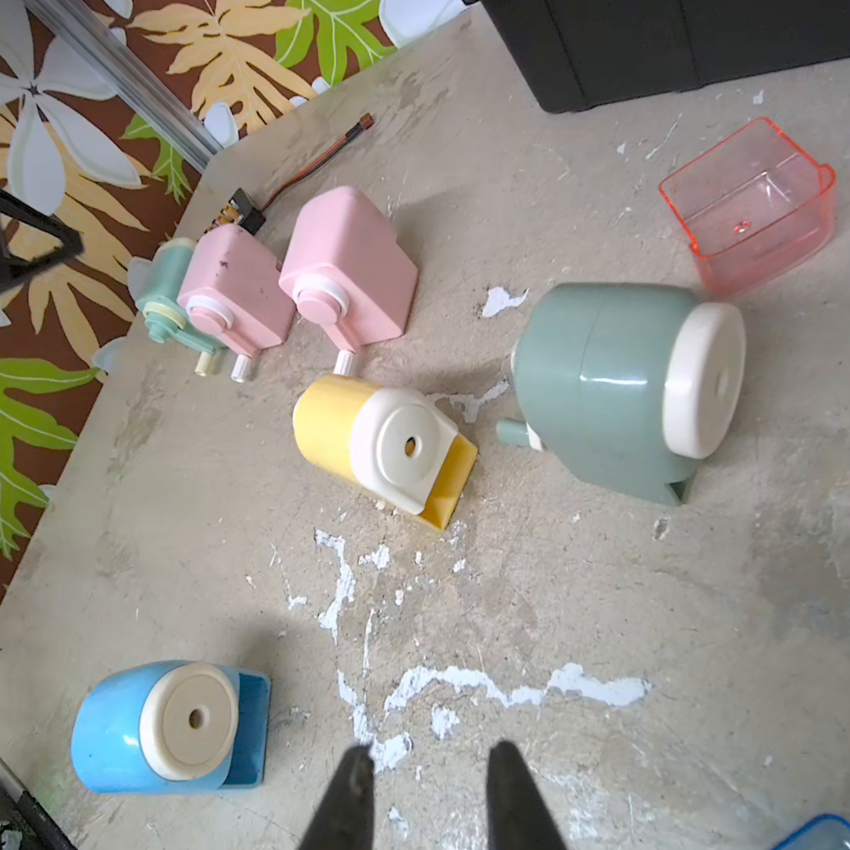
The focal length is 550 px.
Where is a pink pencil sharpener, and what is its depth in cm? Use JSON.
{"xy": [348, 278], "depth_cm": 33.8}
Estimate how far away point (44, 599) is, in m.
0.553
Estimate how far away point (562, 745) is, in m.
0.226
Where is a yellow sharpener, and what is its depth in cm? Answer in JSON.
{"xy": [375, 435], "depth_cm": 23.7}
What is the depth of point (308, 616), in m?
0.335
